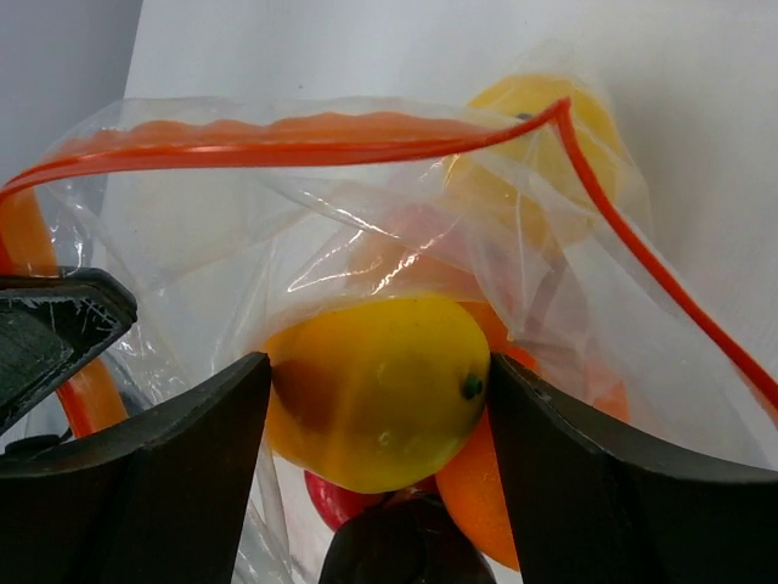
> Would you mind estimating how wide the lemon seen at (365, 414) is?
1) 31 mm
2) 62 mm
2)
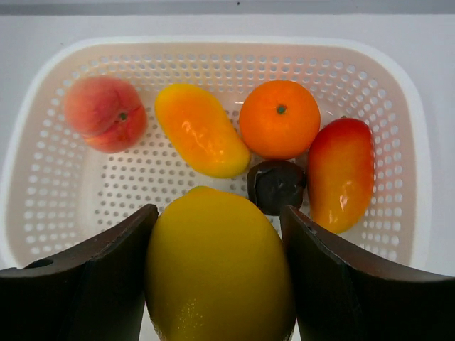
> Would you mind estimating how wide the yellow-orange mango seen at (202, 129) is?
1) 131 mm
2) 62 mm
2)
